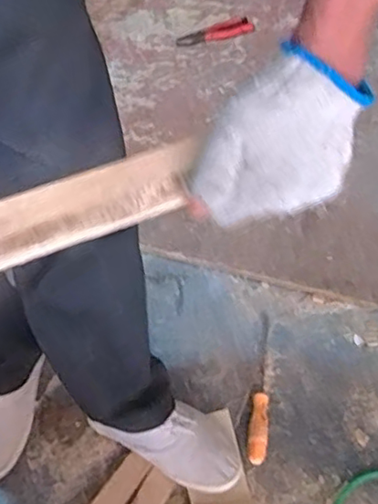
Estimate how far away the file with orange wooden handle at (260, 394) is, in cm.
91.1
